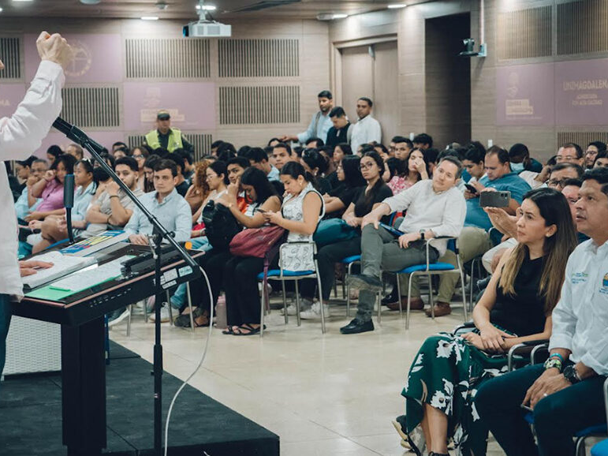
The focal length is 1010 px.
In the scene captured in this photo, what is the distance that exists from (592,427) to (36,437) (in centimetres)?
218

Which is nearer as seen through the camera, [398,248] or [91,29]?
[398,248]

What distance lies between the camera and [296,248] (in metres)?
7.47

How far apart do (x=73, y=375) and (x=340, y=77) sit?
1302 centimetres

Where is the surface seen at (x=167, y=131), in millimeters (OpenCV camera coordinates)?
(-1989, -1408, 14711)

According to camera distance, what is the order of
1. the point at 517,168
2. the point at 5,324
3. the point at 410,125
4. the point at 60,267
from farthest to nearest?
1. the point at 410,125
2. the point at 517,168
3. the point at 60,267
4. the point at 5,324

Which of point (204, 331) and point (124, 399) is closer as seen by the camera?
point (124, 399)

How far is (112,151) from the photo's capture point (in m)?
14.8

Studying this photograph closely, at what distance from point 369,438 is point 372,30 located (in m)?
10.9

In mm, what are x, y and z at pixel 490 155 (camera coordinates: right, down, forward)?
(1475, -572, 8057)

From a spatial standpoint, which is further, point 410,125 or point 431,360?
point 410,125

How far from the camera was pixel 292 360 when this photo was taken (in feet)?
21.8

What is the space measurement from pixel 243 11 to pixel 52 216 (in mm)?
6489

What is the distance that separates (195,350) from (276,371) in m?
0.88

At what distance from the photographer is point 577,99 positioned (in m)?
11.2

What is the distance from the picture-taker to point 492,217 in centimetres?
552

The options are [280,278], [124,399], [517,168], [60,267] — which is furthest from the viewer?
[517,168]

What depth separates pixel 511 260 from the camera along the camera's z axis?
173 inches

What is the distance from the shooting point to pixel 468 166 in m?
9.32

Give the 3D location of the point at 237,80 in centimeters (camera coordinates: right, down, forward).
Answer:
(-106, -235, 1612)

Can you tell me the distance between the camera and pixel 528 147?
11934mm

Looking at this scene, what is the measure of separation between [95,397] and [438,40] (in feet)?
35.3

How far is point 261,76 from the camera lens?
16239mm
